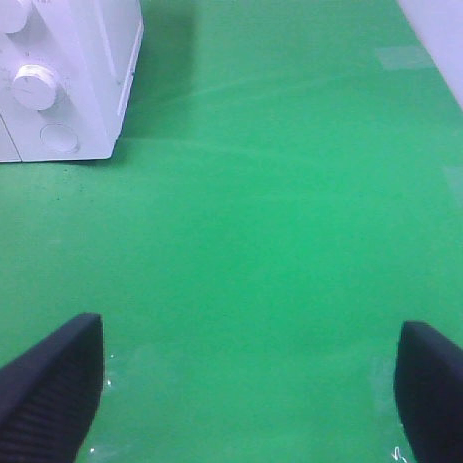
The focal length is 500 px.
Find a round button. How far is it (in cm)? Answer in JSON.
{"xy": [58, 137], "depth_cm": 49.1}
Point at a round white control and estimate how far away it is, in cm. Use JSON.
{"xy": [36, 85], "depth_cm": 43.2}
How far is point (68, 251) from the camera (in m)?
0.457
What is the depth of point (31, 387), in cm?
8.1
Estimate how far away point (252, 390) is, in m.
0.370
